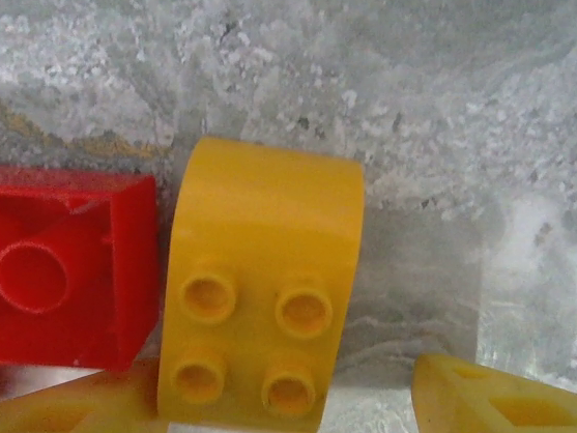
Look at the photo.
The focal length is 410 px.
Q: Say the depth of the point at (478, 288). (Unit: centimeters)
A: About 9.0 centimeters from the camera.
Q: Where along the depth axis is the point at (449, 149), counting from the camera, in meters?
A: The camera is 0.082 meters from the point at (449, 149).
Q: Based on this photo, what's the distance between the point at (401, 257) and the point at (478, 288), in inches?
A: roughly 0.8 inches
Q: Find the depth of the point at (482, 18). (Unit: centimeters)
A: It's about 7.6 centimeters away.
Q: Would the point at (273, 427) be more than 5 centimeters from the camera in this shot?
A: yep
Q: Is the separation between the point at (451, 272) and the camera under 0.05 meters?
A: nope
